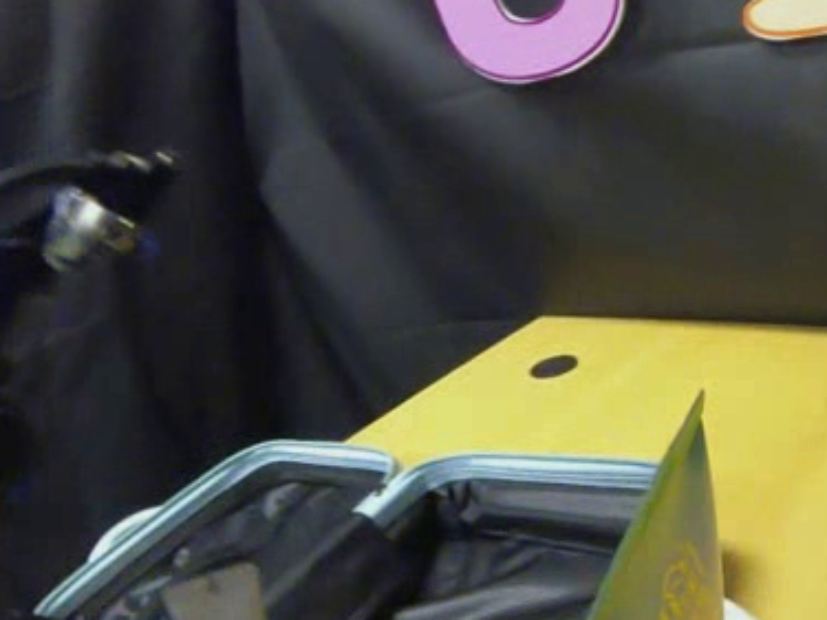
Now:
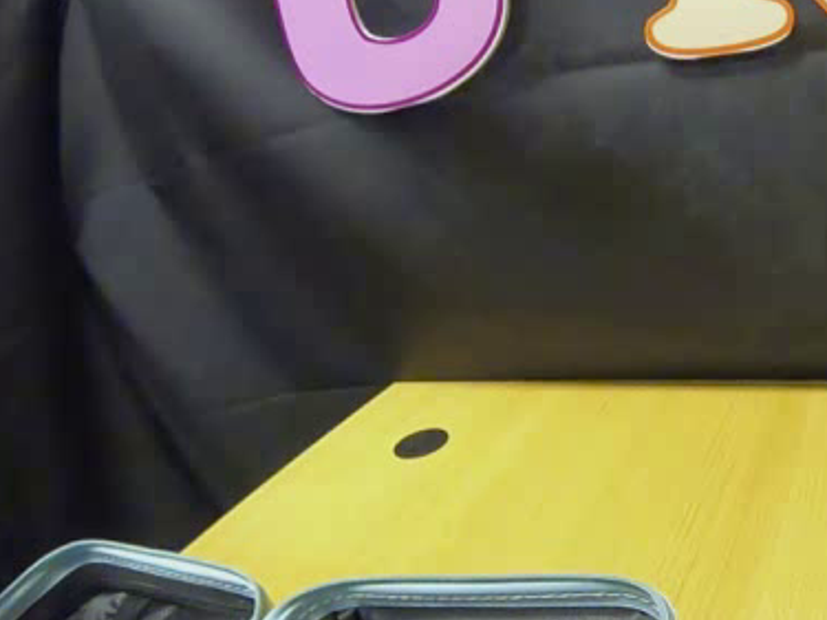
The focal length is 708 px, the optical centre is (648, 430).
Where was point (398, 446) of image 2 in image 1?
[533, 369]
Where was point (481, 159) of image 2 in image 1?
[610, 125]
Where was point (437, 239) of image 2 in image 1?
[577, 195]
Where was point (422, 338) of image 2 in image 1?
[564, 279]
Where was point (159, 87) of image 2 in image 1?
[328, 58]
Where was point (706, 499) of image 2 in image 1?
[780, 427]
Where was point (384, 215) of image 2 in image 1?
[532, 173]
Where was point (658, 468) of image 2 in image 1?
[747, 399]
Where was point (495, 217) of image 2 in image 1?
[625, 177]
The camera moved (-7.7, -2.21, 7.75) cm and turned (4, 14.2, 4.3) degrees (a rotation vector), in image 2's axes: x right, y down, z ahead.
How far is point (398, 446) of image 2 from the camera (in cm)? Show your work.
In image 1: (533, 369)
Lens distortion: too large to triangulate
Depth by eye ≈ 64.7 cm
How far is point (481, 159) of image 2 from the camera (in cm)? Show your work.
In image 1: (610, 125)
Lens distortion: too large to triangulate
Depth by eye ≈ 58.6 cm
